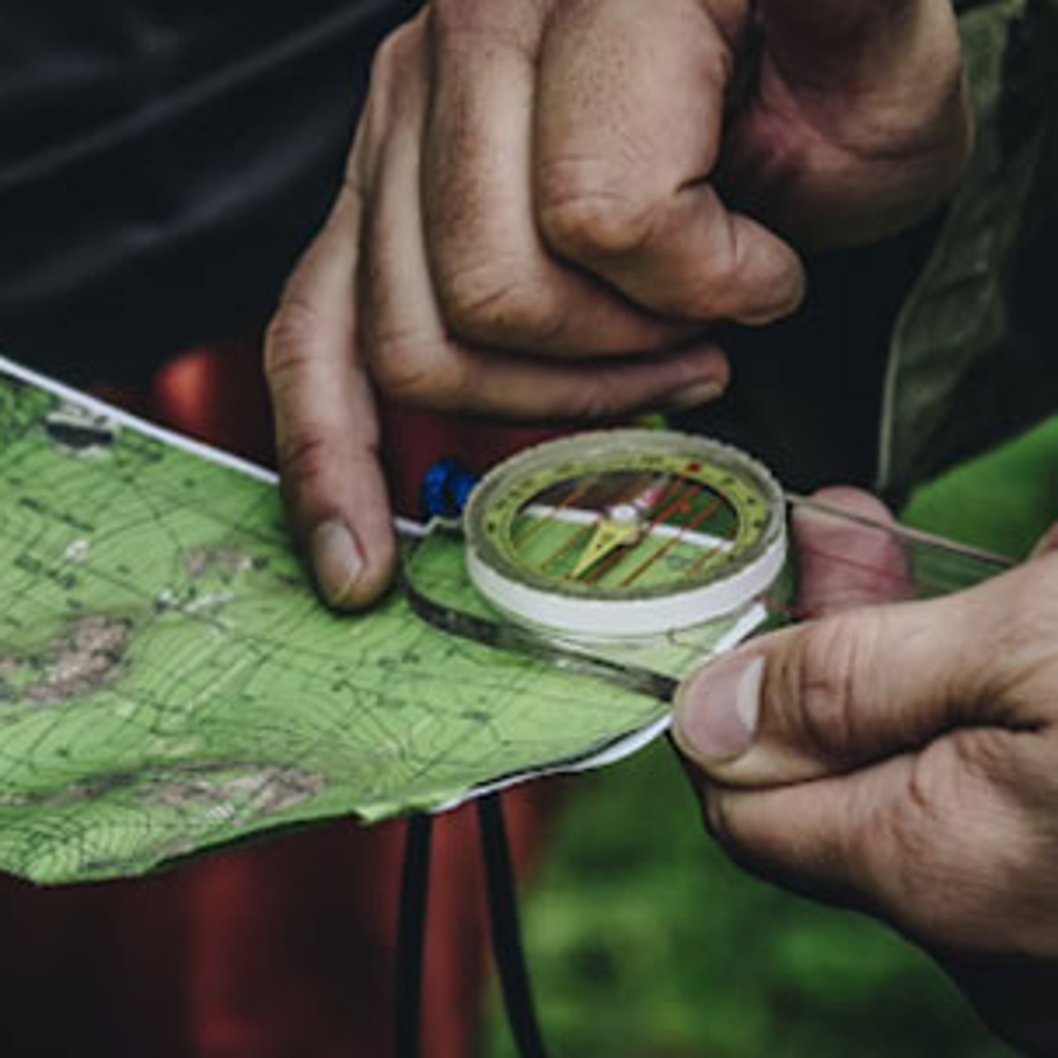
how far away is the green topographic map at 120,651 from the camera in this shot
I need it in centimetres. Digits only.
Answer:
48.4
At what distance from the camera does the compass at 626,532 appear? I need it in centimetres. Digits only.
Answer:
46.7
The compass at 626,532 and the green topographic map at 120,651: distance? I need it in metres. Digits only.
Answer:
0.092
